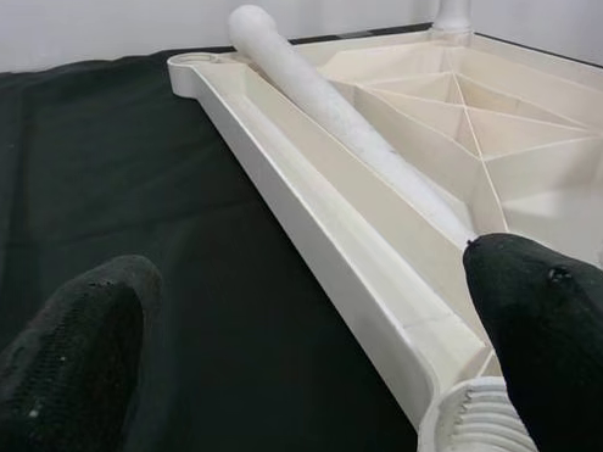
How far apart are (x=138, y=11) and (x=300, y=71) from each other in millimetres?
388

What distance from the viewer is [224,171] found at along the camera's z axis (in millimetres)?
354

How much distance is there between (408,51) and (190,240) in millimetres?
362

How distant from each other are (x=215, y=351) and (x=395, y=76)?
378mm

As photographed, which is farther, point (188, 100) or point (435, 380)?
point (188, 100)

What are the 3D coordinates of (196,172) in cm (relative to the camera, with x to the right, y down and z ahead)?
(-7.5, -3.8, 35.2)

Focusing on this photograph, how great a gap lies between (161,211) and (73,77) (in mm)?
353

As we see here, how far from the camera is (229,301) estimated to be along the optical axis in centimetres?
23.8

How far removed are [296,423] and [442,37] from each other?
0.503 metres

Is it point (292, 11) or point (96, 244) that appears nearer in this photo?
point (96, 244)

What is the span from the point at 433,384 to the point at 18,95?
0.523m

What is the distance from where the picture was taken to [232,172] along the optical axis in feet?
1.156

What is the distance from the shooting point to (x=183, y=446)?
17.7cm

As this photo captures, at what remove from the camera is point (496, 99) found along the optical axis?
41.2cm

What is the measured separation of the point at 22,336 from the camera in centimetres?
6.8

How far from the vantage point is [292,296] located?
0.789 ft

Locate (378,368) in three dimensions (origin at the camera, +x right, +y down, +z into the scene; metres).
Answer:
(0.030, 0.057, 0.201)

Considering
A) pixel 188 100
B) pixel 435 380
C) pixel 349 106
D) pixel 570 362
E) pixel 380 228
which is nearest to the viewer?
pixel 570 362

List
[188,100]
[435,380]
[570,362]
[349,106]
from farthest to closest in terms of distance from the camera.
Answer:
[188,100] > [349,106] > [435,380] > [570,362]

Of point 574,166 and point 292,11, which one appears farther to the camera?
point 292,11

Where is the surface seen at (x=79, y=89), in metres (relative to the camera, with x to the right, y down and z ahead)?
(-0.239, -0.147, 0.522)

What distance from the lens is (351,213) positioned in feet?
0.866

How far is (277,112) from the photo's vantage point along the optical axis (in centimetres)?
36.6
